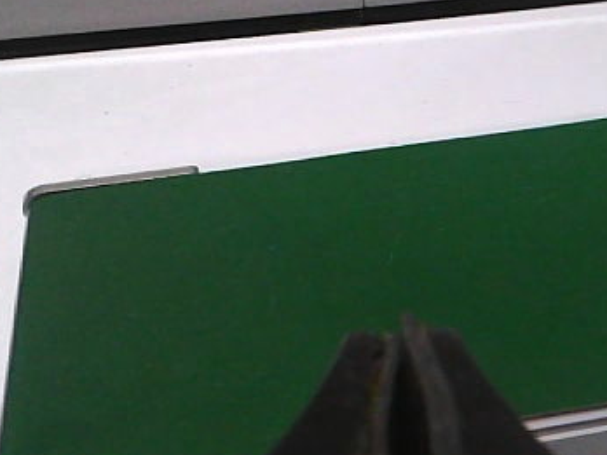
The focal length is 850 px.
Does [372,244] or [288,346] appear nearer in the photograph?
[288,346]

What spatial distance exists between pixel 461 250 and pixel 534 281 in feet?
0.11

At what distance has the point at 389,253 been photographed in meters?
0.37

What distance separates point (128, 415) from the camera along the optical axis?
1.098ft

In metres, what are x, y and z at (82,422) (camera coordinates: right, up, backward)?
(-0.081, -0.072, -0.334)

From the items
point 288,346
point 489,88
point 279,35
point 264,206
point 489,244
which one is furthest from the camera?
point 279,35

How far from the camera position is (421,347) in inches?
4.21

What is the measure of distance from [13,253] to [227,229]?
15.1 cm

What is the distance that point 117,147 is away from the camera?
52.3 cm

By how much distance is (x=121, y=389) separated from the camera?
1.122 ft

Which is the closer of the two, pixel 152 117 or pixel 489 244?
pixel 489 244

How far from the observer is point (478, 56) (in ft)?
1.81

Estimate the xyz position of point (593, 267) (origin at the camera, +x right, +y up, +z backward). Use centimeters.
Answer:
(12.4, -1.7, -35.7)

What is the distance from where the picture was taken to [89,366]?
1.146 ft

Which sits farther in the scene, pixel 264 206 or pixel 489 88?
pixel 489 88

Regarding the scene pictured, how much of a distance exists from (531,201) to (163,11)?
0.30 m

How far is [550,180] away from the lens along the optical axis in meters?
0.39

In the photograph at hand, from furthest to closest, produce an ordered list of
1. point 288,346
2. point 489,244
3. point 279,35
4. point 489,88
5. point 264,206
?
point 279,35 → point 489,88 → point 264,206 → point 489,244 → point 288,346

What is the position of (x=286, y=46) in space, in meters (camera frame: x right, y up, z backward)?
(-0.011, 0.121, -0.572)

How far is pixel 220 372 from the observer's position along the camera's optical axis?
0.34m

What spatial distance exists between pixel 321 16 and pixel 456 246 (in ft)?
0.88

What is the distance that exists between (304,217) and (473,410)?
0.30 metres

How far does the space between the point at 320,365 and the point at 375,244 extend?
63 mm
